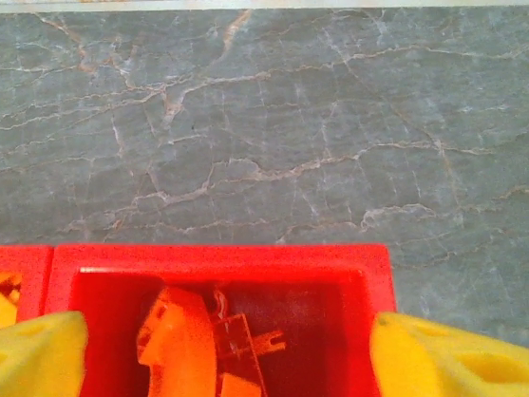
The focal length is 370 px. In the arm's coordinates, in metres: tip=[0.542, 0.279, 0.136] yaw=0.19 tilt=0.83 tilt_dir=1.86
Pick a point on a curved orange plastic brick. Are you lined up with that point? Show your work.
Curved orange plastic brick: at (175, 341)
Where the gripper would land if lowered straight down: (249, 332)
Gap right in the picture ~ -0.029 m
Gap up in the picture ~ -0.004 m
Picture right, in the arm's axes = (cos(yaw), sin(yaw)) = (cos(0.19), sin(0.19)) = (0.982, 0.189)
Picture up, in the arm's axes = (-sin(yaw), cos(yaw)) = (-0.189, 0.982)
Move = gap right * picture right + gap up * picture up = -0.029 * (0.982, 0.189) + (-0.004) * (-0.189, 0.982) = (-0.028, -0.009) m
New position = tip + move = (0.542, 0.279) + (-0.028, -0.009) = (0.514, 0.270) m
Length of the move = sqrt((-0.028)**2 + (-0.009)**2) = 0.029 m
Lined up (within 0.02 m)? 0.029 >= 0.02, so no
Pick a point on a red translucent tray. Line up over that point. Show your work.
Red translucent tray: at (321, 293)
Where the gripper would land if lowered straight down: (249, 332)
Gap right in the picture ~ 0.037 m
Gap up in the picture ~ 0.018 m
Picture right, in the arm's axes = (cos(yaw), sin(yaw)) = (cos(0.19), sin(0.19)) = (0.982, 0.189)
Picture up, in the arm's axes = (-sin(yaw), cos(yaw)) = (-0.189, 0.982)
Move = gap right * picture right + gap up * picture up = 0.037 * (0.982, 0.189) + 0.018 * (-0.189, 0.982) = (0.033, 0.025) m
New position = tip + move = (0.542, 0.279) + (0.033, 0.025) = (0.575, 0.304) m
Length of the move = sqrt(0.033**2 + 0.025**2) = 0.041 m
Lined up before the move (within 0.02 m)? 0.041 >= 0.02, so no
